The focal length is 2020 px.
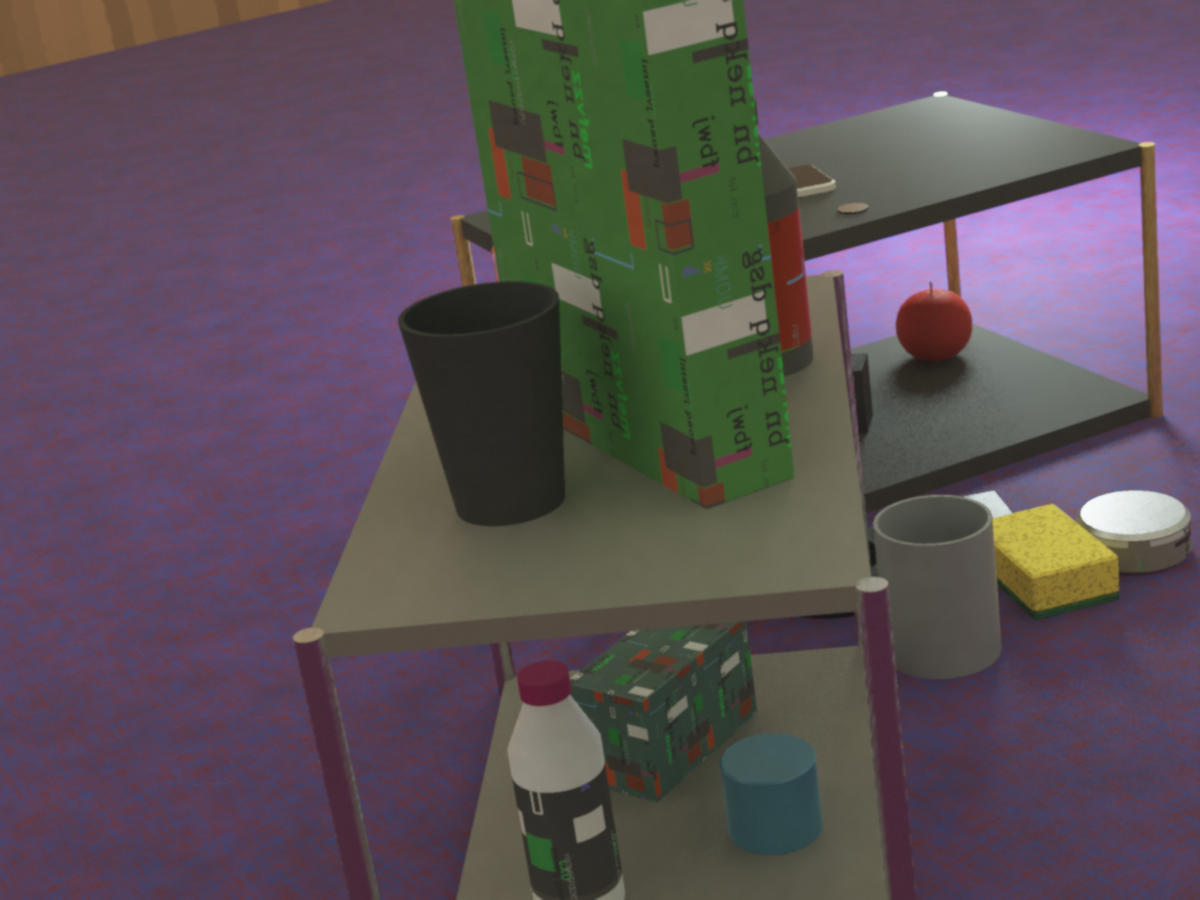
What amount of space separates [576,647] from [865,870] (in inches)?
15.52

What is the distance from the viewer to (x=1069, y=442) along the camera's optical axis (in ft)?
5.783

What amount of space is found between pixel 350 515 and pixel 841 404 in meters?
0.796

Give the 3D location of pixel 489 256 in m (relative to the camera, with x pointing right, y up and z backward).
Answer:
(-0.139, 0.243, -2.538)

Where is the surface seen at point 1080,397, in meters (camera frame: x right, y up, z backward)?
(0.432, 0.047, -1.812)

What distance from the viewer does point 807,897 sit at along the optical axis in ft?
3.879

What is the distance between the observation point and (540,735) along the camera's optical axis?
45.22 inches

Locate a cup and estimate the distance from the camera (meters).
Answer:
[493, 396], 1.002 meters

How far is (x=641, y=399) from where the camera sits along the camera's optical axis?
3.441 feet

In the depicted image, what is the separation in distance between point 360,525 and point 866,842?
386 mm

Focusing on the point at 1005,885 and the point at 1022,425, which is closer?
the point at 1005,885

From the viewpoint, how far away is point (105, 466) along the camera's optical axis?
6.673 feet

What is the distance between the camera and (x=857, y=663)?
4.692 ft

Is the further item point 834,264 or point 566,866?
point 834,264

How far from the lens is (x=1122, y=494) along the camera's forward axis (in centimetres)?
157.5

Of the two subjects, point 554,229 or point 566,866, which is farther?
point 566,866

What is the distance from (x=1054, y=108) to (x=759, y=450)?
195.4 centimetres

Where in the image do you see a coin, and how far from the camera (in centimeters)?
(852,208), 163.9 centimeters

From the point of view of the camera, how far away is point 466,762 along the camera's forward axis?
4.601 feet
